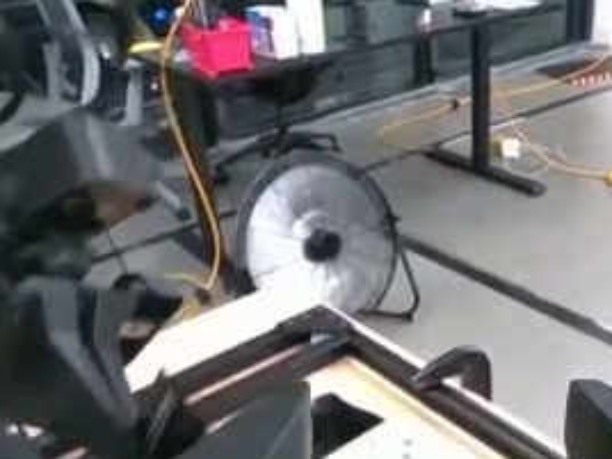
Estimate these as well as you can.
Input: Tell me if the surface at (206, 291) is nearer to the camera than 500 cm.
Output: yes
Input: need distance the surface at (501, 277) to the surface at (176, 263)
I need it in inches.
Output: 47.2 in or so.
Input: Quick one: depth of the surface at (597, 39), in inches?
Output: That's 204.2 in.
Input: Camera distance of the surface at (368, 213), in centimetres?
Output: Somewhere near 222.4 cm.
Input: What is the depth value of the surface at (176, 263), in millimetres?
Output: Maybe 2831 mm.
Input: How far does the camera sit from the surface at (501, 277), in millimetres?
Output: It's about 2548 mm away.
